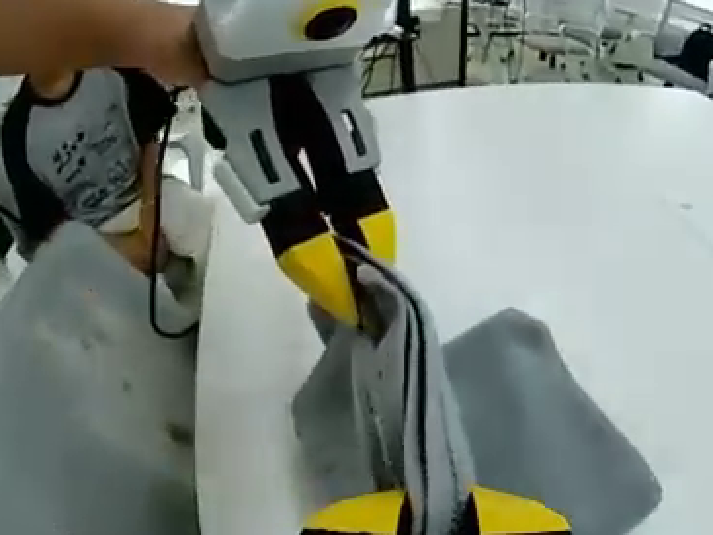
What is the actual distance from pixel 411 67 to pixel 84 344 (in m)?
0.950

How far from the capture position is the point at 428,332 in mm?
138

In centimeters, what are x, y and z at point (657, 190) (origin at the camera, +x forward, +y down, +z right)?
(44.9, -11.7, 40.0)

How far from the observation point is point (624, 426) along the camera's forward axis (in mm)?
239

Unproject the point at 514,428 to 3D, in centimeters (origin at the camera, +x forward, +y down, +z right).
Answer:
(25.5, 11.1, 10.7)

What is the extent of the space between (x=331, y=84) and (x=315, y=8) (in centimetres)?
6.4

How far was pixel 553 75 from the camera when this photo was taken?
284.7cm

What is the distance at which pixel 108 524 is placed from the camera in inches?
7.87

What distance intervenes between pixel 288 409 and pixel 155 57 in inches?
10.12

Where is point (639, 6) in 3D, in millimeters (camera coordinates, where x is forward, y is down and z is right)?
(2931, -2871, 2743)

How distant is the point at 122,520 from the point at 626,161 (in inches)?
28.31

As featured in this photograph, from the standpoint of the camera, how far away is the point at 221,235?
49.3cm

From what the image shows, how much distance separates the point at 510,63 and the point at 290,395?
3307mm

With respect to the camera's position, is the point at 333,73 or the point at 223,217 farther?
the point at 223,217

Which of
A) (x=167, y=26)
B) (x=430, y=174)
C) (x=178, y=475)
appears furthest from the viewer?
(x=430, y=174)

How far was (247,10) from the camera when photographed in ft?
0.433

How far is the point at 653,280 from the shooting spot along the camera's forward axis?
0.336m

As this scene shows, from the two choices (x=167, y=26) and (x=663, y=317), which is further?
(x=663, y=317)

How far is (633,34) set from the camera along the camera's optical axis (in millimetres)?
2277

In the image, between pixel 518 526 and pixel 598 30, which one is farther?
pixel 598 30

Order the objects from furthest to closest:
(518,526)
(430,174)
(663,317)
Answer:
(430,174), (663,317), (518,526)

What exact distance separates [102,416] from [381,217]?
249 mm

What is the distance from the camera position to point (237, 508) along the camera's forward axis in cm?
24.8
